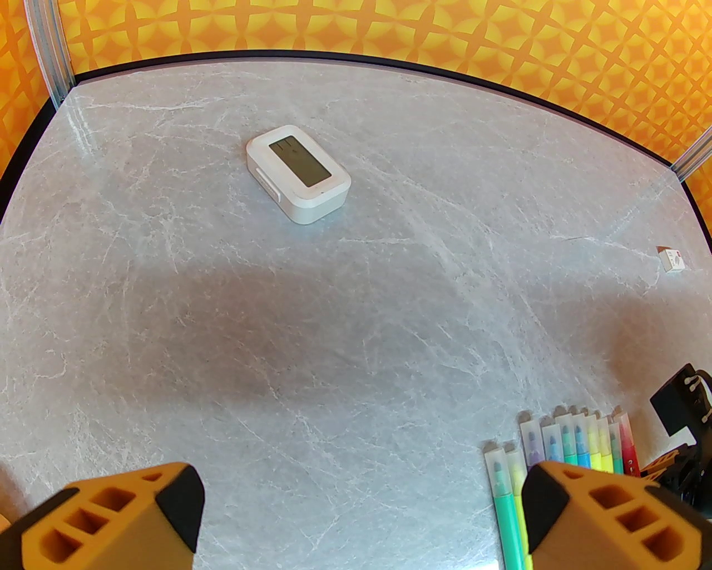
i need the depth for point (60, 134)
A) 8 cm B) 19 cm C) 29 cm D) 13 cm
C
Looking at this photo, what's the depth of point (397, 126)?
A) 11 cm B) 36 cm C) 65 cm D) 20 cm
B
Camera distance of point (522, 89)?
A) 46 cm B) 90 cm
A
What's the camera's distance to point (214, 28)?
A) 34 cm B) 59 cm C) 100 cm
A
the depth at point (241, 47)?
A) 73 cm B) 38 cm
B
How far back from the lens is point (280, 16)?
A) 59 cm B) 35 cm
B
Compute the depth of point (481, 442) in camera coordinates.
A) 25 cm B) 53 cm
A
